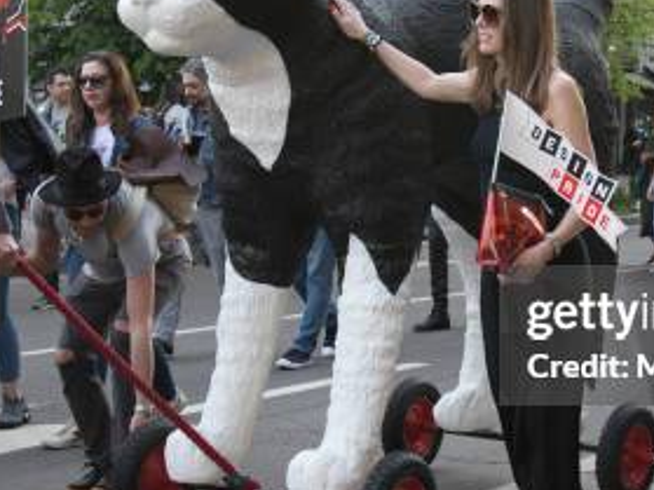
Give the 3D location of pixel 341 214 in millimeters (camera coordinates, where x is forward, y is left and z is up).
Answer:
(5245, -46, 101)

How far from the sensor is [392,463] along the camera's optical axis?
4944 millimetres

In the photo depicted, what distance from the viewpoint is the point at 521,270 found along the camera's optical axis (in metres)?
4.24

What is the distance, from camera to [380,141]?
5225 millimetres

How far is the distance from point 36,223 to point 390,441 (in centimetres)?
167

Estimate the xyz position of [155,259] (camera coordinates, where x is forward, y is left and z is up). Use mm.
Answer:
(6365, 680, -55)

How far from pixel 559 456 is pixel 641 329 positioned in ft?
3.51

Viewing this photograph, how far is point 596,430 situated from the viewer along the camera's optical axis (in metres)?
7.22

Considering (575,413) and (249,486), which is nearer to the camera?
(575,413)

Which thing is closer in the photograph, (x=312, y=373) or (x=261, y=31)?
(x=261, y=31)

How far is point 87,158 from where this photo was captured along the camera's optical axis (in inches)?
232

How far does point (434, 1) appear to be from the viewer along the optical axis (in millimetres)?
5715

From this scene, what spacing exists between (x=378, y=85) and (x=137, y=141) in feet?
6.00

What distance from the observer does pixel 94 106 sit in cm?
723

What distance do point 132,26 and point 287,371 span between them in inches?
189

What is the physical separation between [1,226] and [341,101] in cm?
117

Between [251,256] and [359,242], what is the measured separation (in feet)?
1.37

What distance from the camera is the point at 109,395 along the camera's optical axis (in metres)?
7.28

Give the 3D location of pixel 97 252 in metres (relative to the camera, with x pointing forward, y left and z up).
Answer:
(6.29, 0.90, -0.03)

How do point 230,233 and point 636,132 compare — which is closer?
point 230,233

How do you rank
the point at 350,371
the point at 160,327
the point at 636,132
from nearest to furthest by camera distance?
the point at 350,371
the point at 160,327
the point at 636,132

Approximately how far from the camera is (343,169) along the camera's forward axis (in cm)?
523

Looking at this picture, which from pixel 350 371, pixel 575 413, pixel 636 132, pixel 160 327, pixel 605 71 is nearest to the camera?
pixel 575 413
